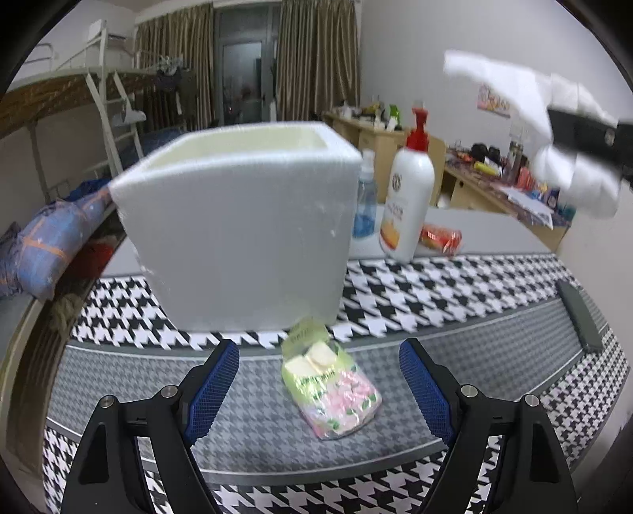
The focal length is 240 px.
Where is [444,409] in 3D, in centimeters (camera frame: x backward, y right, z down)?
(-6.4, 4.1, 4.4)

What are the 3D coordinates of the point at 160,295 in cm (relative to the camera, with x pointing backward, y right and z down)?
(-17.8, -13.6, 1.8)

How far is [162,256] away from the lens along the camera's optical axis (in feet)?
0.50

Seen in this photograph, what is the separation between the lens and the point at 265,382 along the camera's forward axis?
0.19 metres

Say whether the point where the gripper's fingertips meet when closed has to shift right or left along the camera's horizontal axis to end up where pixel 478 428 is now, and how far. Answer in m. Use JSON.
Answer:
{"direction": "right", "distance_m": 0.047}

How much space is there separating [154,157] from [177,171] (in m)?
0.08

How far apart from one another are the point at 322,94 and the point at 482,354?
146.16 inches

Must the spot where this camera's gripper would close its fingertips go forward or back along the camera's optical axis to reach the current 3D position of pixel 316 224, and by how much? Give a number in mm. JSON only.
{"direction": "forward", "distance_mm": 24}

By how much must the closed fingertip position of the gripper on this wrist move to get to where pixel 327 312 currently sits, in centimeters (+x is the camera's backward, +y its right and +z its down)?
(-8.9, 0.9, -0.1)

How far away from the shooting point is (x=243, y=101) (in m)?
2.78

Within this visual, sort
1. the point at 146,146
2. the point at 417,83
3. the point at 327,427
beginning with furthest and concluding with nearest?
the point at 146,146
the point at 417,83
the point at 327,427

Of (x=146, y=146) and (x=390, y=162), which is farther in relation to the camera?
(x=146, y=146)

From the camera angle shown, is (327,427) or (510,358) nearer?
(327,427)

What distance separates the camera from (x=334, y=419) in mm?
145

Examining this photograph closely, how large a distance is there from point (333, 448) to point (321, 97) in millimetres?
3774

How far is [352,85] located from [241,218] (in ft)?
12.31

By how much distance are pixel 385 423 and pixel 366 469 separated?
0.04 metres

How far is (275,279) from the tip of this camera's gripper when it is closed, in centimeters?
6.9

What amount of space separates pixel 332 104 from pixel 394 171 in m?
3.53

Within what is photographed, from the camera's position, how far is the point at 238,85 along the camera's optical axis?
260.3cm

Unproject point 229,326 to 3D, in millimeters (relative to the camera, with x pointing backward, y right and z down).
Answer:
(-216, -84, 49)

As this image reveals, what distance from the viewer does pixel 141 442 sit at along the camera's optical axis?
4.91 inches

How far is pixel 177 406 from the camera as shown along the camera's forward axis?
63 mm

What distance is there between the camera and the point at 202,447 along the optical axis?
0.14 metres

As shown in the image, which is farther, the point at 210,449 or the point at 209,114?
the point at 209,114

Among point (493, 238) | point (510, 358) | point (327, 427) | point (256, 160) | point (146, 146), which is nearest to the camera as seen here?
point (256, 160)

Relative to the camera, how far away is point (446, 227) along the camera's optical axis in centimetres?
40.6
